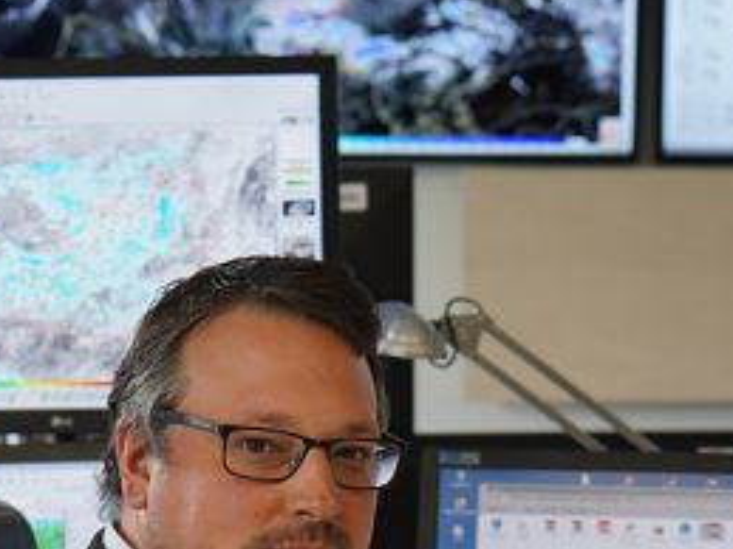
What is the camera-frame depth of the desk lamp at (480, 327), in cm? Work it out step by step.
Edges: (377, 322), (659, 449)
True span parallel to the image plane ≈ 34.0 cm
Span in pixels = sqrt((659 - 377)^2 + (449 - 322)^2) = 309 px
Focal length ≈ 2510 px
Distance = focal length * true span / span in pixels = 2510 * 34.0 / 309 = 276.2 cm
